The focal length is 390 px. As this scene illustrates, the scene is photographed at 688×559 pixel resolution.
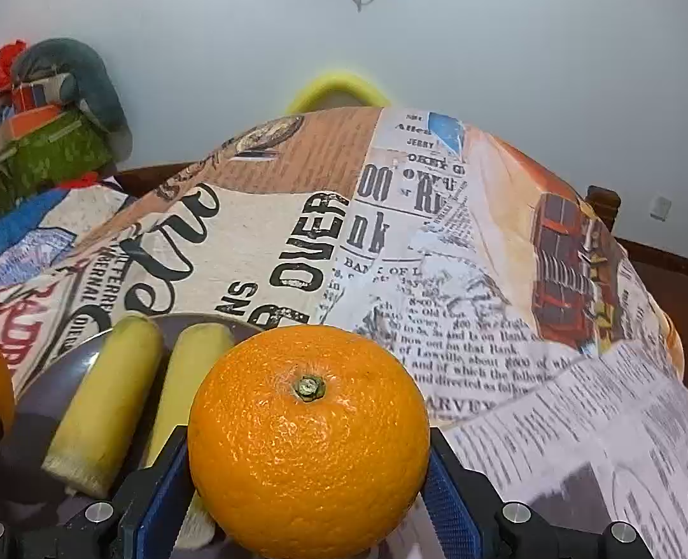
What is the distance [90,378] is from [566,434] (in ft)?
0.829

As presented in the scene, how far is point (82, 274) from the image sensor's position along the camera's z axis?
0.281m

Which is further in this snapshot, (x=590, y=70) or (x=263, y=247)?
(x=590, y=70)

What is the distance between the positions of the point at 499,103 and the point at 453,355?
119.6 centimetres

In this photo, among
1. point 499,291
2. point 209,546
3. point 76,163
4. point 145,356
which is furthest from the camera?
point 76,163

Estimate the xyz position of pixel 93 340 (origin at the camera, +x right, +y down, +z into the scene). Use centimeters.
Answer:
(-15.9, 3.4, 21.4)

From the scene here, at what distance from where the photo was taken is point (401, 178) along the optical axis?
0.408 m

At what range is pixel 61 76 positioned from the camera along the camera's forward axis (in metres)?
1.078

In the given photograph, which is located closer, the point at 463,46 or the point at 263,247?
the point at 263,247

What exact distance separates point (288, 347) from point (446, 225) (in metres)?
0.295

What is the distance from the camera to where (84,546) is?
0.049 m

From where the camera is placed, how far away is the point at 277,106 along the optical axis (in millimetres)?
1289

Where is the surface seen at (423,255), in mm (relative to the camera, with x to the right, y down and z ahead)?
(66, -21, 322)

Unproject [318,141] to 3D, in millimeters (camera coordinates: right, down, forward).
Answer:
(-27, -162, 442)

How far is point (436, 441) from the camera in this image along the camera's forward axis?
10.0cm

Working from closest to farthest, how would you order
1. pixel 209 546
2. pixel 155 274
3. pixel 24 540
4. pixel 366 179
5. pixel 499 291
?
pixel 24 540
pixel 209 546
pixel 499 291
pixel 155 274
pixel 366 179

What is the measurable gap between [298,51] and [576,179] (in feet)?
3.430

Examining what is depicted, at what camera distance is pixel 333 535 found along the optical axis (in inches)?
3.02

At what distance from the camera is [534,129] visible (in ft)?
3.804

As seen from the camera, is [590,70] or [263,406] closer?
[263,406]

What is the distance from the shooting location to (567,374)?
0.207 meters

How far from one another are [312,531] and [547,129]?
1402 millimetres

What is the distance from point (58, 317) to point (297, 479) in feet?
0.913
